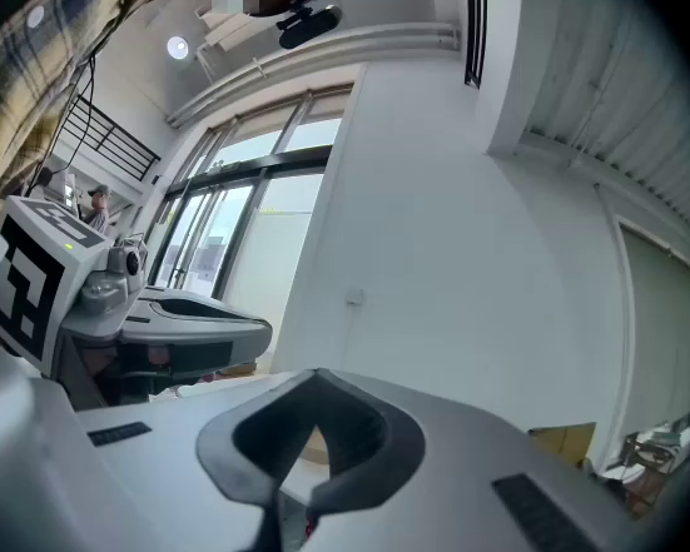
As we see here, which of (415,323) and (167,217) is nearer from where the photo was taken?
(415,323)

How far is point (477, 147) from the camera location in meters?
1.160

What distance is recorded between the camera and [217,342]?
99 mm

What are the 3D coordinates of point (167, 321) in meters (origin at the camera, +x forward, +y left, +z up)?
(0.087, 0.110, -0.029)

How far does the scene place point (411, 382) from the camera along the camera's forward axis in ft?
2.763

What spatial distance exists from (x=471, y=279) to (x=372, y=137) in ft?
4.384

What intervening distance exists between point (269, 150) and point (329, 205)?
1806 millimetres

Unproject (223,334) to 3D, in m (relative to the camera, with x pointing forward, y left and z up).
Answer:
(0.104, 0.077, -0.039)

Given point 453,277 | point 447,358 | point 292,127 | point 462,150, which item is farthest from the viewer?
point 292,127

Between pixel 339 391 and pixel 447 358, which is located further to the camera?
pixel 447 358

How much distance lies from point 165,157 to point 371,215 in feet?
16.049

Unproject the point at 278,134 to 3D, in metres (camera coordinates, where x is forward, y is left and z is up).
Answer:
(2.289, 0.929, 2.103)

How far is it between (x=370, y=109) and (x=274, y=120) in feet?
6.419

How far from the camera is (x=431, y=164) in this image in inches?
46.79

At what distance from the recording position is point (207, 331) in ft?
0.320

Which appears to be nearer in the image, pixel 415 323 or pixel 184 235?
pixel 415 323

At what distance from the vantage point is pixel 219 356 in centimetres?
10.1

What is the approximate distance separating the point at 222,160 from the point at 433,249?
3.193 metres

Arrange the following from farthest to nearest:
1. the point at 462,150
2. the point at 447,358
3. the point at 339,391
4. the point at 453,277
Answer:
the point at 462,150
the point at 453,277
the point at 447,358
the point at 339,391

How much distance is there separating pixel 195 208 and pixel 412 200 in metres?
2.832

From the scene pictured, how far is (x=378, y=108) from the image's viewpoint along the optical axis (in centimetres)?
151.9

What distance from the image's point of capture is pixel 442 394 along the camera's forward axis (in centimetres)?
79.4

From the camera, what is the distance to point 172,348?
0.078 meters
